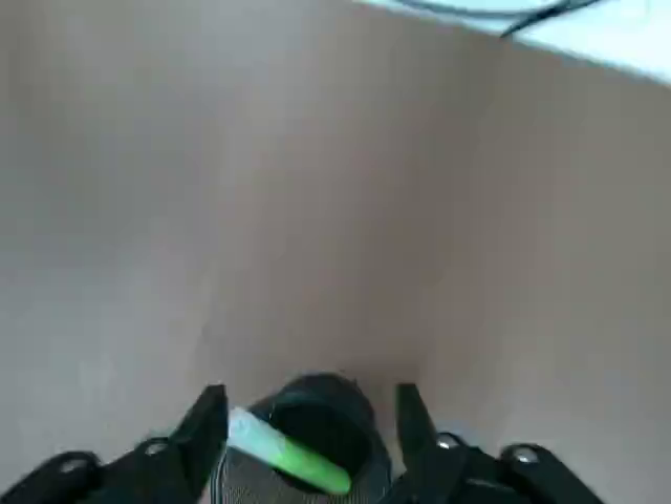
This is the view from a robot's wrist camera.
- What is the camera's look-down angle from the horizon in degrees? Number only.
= 79
